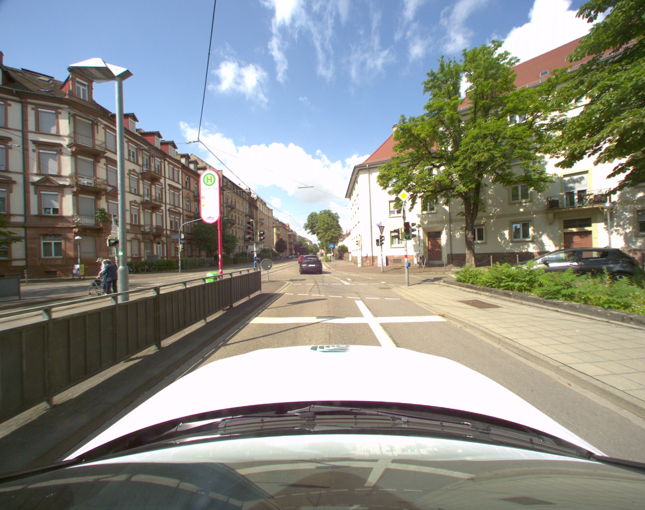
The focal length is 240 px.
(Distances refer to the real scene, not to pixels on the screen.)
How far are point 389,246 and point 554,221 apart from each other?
12.4 metres

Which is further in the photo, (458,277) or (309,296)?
(458,277)

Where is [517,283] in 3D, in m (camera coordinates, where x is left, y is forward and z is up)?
(-5.78, 7.32, -0.89)

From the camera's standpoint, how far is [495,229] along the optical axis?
65.3 ft

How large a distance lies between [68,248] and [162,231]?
1131 cm

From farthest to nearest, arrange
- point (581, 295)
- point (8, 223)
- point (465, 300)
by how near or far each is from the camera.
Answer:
1. point (8, 223)
2. point (465, 300)
3. point (581, 295)

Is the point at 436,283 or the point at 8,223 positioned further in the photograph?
the point at 8,223

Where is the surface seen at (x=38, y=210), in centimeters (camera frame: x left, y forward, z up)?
(2528, 2114, 375)

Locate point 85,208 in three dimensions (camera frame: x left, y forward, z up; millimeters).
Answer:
(22977, 22960, 4189)

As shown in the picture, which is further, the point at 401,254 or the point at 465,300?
the point at 401,254

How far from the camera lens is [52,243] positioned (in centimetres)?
2163

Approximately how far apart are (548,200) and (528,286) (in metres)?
15.4

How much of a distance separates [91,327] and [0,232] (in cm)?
2671

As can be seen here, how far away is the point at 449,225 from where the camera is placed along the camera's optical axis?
21.7 m

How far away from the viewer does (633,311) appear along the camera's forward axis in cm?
460

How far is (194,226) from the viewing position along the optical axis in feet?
126

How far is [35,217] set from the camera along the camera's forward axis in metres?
21.0

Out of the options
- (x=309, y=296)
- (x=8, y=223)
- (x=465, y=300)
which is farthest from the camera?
(x=8, y=223)

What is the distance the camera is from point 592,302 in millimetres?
5404

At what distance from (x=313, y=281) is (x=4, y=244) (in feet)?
77.3

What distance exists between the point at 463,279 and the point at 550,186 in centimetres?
935

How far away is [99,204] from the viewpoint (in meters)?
23.8

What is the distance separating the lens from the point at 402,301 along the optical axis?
308 inches
